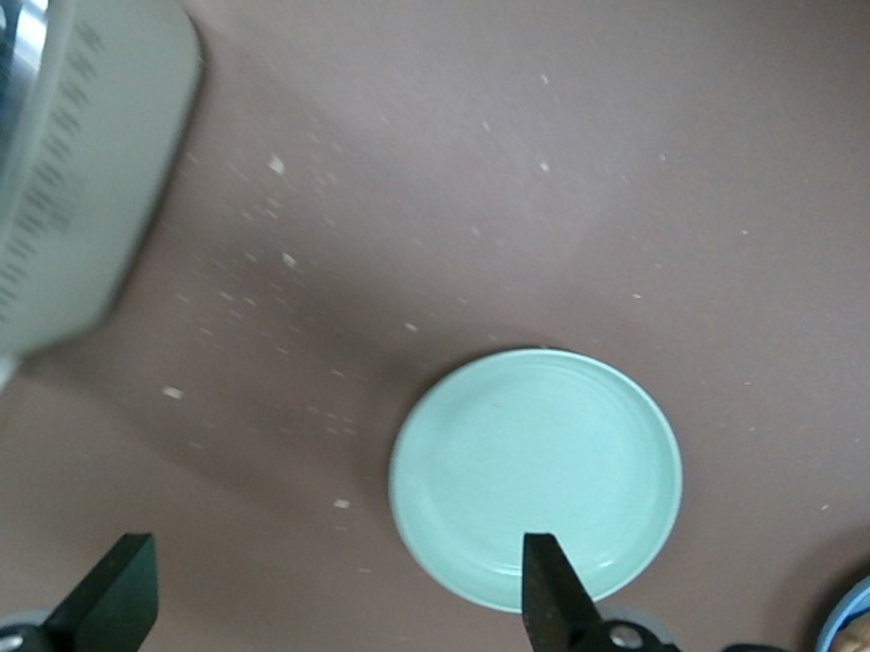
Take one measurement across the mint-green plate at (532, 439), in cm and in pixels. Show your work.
Physical span ≈ 20.2 cm
Opposite edges: (392, 499), (679, 455)
Span in the image = √((679 - 392)² + (499 - 455)²) = 290 px
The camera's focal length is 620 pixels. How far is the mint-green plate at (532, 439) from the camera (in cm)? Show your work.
Depth = focal length · physical span / span in the image = 620 · 20.2 / 290 = 43.2 cm
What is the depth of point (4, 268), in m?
0.292
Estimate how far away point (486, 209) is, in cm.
42.3
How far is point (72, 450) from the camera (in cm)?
47.9
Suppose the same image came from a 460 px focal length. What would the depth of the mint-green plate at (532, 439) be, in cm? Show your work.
Depth = focal length · physical span / span in the image = 460 · 20.2 / 290 = 32.0 cm
